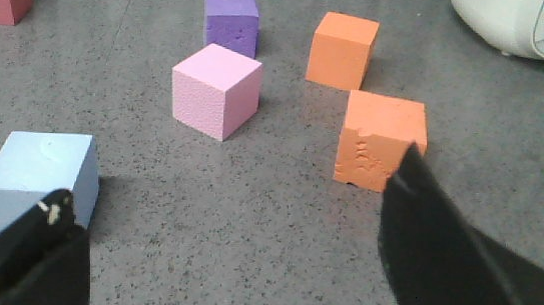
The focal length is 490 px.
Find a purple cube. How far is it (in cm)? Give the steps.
Pixel: (230, 26)
Edges: (204, 27), (257, 27)
Size in the image = 257 - 204 = 53 px
Actual size: about 6.0 cm
Depth = focal length * actual size / size in the image = 490 * 6.0 / 53 = 55.5 cm
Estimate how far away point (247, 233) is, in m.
0.374
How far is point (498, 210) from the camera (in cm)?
40.6
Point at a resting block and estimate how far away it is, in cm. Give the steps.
Pixel: (217, 81)
Edges: (198, 129), (231, 51)
Size in the image = sqrt((231 - 198)^2 + (129 - 51)^2) = 85 px
Actual size: about 8.2 cm
Depth = focal length * actual size / size in the image = 490 * 8.2 / 85 = 47.3 cm
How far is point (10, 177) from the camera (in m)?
0.329
